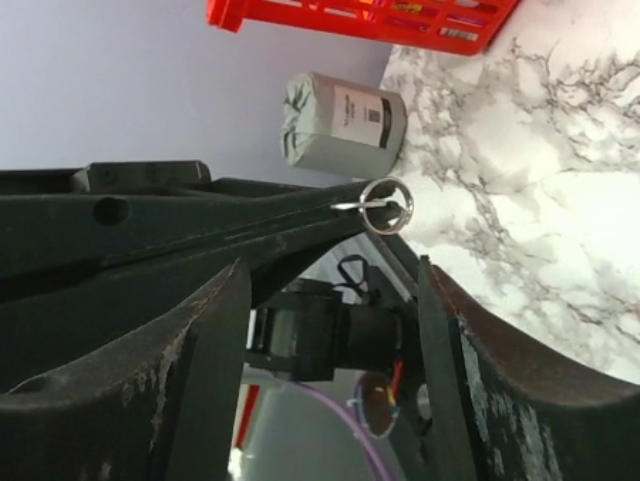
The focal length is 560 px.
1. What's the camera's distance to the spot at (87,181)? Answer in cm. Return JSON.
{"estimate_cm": 18.4}
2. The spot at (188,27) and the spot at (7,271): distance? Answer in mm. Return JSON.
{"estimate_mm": 570}
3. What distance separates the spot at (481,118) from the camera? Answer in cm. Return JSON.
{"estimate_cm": 48.1}
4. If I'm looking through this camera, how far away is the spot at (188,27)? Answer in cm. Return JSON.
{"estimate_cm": 64.7}
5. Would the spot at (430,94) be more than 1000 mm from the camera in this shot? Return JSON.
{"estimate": false}
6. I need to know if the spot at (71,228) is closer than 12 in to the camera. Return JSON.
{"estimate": true}
